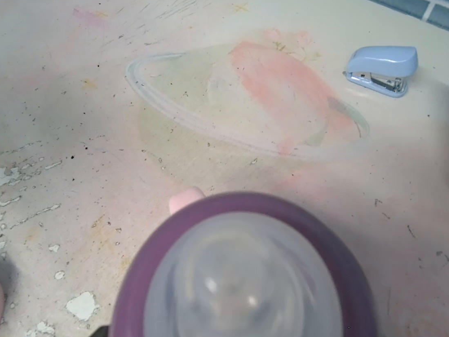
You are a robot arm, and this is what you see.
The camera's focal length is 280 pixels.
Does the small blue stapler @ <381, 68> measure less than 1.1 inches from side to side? Nope.
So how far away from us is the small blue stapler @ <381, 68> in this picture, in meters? 0.270 meters.
